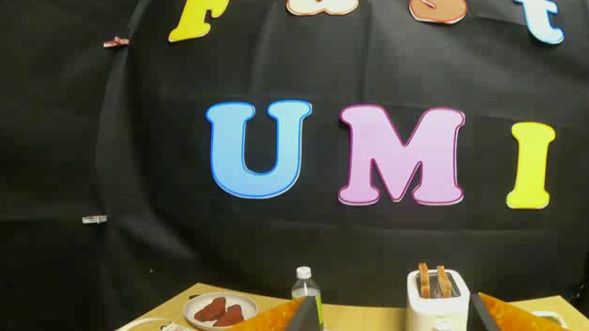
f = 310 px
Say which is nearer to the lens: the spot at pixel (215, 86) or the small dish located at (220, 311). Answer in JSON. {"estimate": "small dish located at (220, 311)"}
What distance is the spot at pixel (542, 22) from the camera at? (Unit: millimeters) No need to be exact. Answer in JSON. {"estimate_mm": 703}
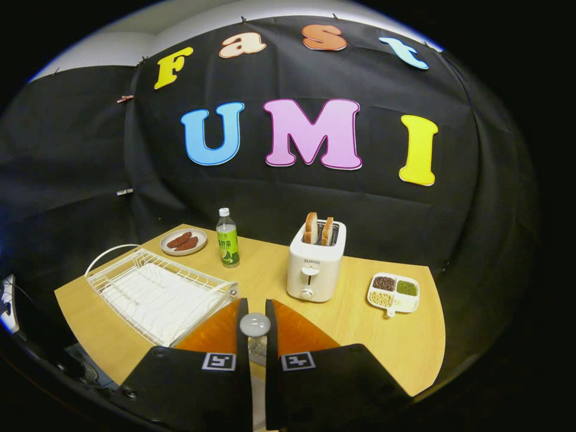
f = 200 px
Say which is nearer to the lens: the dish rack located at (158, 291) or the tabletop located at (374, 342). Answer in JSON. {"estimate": "tabletop"}
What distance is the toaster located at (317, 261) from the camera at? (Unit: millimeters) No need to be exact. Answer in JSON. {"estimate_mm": 393}
